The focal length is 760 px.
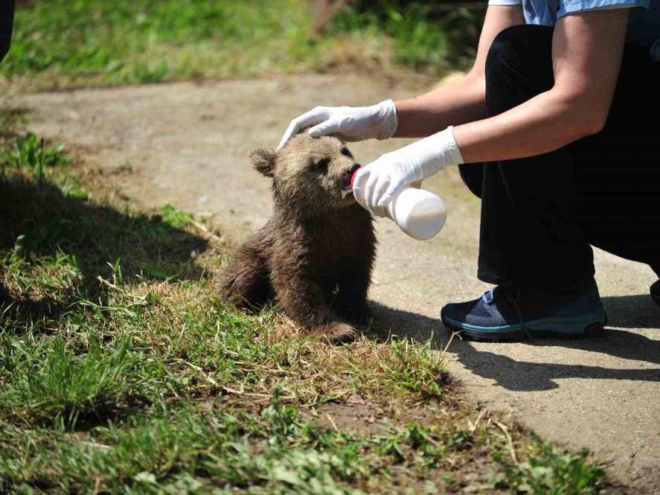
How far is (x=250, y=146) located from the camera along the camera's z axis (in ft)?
19.0

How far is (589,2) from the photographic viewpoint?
103 inches

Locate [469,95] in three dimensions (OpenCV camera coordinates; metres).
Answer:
(0.63, -0.69, 3.44)

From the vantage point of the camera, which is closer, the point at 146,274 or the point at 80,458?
the point at 80,458

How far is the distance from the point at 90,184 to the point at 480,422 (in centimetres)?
332

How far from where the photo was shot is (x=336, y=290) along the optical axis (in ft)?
10.7

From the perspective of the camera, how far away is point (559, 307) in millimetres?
3130

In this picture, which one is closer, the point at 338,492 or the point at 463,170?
the point at 338,492

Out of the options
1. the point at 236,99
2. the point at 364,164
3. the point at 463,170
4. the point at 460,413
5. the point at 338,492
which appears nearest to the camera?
the point at 338,492

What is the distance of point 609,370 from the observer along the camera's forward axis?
2.89 m

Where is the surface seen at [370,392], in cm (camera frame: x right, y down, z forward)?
(14, 51, 270)

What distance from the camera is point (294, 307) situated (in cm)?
312

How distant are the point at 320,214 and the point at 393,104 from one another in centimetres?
66

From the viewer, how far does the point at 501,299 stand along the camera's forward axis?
125 inches

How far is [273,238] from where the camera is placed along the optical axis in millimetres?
3262

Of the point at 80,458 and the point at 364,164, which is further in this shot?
the point at 364,164

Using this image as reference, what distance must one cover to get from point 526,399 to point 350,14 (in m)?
6.14

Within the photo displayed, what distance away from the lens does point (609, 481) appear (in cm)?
224

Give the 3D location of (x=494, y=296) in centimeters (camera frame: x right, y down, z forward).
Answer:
(69, 21, 319)

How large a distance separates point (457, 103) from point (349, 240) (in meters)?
0.84

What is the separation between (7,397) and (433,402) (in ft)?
4.82

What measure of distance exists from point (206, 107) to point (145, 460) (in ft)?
15.3

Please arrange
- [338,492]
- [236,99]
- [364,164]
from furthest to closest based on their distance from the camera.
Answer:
1. [236,99]
2. [364,164]
3. [338,492]
